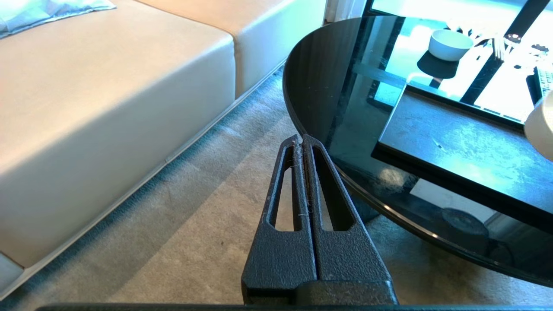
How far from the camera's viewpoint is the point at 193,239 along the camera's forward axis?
2.778ft

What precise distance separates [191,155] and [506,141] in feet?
3.131

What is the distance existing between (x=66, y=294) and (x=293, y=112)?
73.6 cm

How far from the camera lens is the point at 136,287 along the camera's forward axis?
0.739m

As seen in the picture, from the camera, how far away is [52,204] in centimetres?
57.8

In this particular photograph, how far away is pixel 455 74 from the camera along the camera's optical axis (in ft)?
2.462

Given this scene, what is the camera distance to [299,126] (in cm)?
56.4

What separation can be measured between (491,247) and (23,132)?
81.1 centimetres

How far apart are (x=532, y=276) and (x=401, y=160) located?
9.51 inches

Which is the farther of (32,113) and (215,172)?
(215,172)

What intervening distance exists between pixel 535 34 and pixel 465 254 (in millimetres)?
1942

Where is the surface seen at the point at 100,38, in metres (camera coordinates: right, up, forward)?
(-0.484, 0.336, 0.764)

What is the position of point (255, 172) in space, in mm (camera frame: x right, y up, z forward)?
(-81, -42, 1061)

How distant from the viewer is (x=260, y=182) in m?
1.033

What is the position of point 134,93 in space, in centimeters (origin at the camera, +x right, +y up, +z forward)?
(-32.3, 15.2, 63.5)

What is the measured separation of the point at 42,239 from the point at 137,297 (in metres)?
0.260

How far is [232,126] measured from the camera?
1.227 m

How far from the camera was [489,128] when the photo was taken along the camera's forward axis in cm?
58.8

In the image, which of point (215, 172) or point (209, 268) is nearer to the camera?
point (209, 268)

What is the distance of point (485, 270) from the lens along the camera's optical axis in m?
0.834

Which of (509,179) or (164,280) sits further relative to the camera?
(164,280)

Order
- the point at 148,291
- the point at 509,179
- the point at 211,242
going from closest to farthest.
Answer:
the point at 509,179
the point at 148,291
the point at 211,242

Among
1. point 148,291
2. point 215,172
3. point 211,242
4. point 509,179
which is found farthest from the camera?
point 215,172
